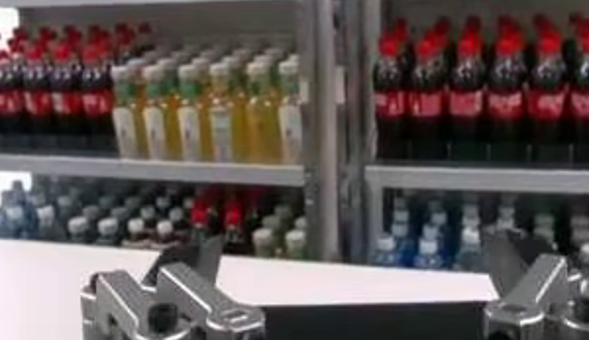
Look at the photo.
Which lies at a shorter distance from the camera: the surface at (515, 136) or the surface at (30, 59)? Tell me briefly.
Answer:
the surface at (515, 136)
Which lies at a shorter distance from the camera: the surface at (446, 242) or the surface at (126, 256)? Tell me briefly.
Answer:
the surface at (126, 256)
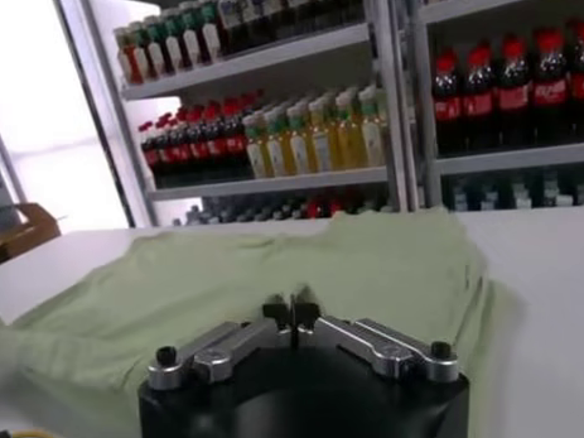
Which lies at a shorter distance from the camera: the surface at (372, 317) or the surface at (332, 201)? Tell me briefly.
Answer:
the surface at (372, 317)
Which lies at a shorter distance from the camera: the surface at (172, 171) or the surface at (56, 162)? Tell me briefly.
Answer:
the surface at (172, 171)
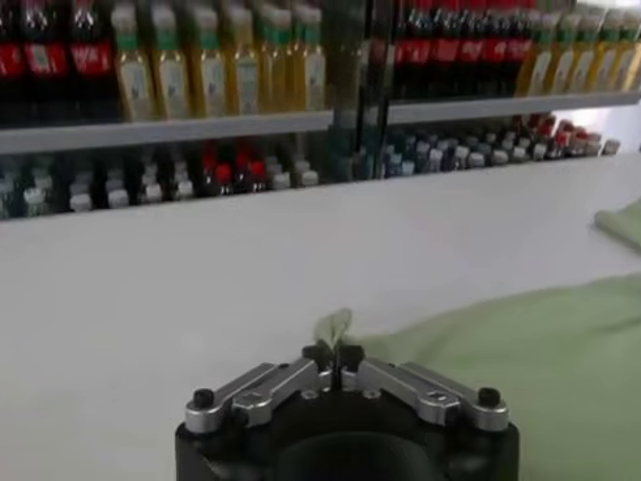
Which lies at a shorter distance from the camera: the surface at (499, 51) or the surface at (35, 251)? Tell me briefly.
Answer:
the surface at (35, 251)
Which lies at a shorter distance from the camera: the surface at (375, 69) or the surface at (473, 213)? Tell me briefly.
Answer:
the surface at (473, 213)
